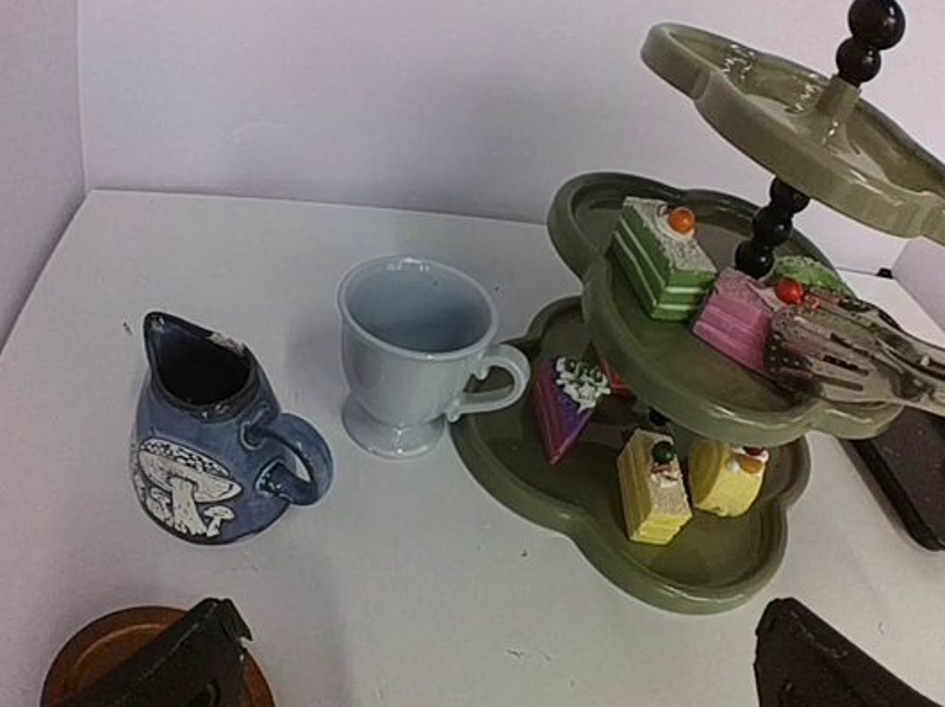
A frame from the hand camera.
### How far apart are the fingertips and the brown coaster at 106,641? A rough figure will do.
23 centimetres from the fingertips.

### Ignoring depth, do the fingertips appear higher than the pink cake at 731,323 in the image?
No.

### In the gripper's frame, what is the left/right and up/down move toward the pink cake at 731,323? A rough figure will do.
To center the pink cake at 731,323 on the tool axis, the gripper moves 11 centimetres right and 3 centimetres down.

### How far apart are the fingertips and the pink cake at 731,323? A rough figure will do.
23 centimetres from the fingertips.

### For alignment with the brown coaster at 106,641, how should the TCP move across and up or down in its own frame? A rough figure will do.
Move 18 centimetres left and 13 centimetres down.

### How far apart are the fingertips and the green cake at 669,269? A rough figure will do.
22 centimetres from the fingertips.

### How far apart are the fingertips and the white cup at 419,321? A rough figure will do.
28 centimetres from the fingertips.

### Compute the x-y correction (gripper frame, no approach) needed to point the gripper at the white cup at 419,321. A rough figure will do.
It's 5 centimetres left and 6 centimetres down in the gripper's frame.

